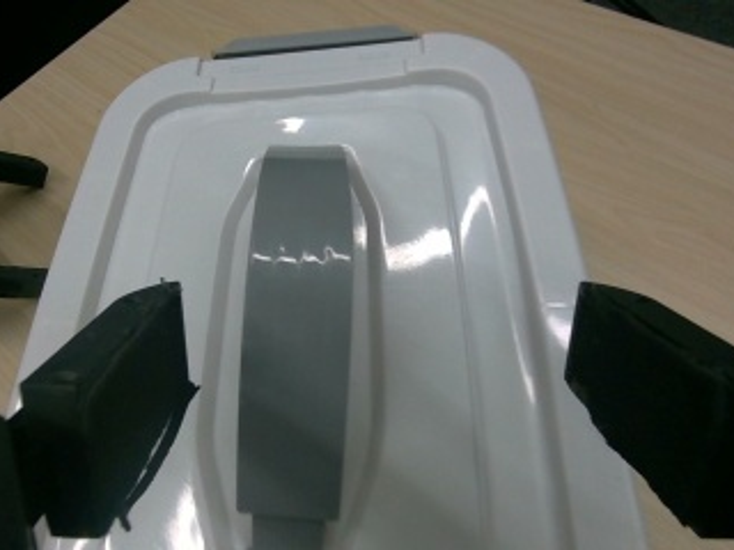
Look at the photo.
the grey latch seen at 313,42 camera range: 21.1 centimetres
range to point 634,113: 34.5 centimetres
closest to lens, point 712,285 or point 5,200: point 712,285
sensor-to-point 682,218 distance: 30.6 centimetres
